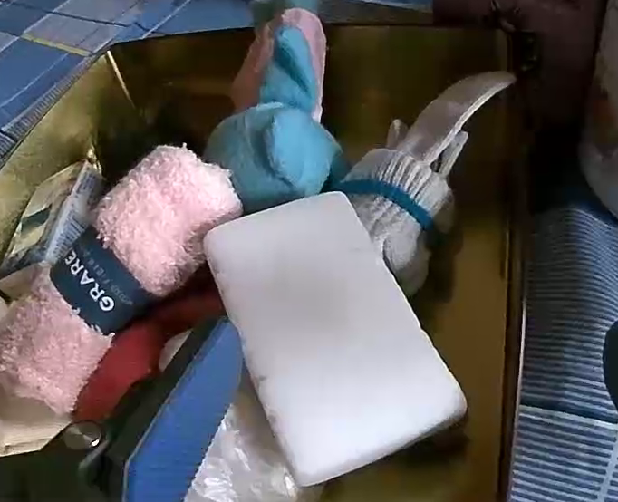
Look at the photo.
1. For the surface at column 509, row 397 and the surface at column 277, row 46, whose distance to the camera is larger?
the surface at column 277, row 46
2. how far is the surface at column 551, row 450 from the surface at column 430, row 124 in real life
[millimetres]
About 148 mm, straight-line.
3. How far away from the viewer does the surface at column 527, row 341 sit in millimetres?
Roughly 214 mm from the viewpoint.
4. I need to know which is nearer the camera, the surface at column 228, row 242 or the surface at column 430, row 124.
That's the surface at column 228, row 242.
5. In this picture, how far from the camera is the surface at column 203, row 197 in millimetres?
Roughly 209 mm from the viewpoint.
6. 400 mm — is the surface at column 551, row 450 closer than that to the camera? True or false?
True
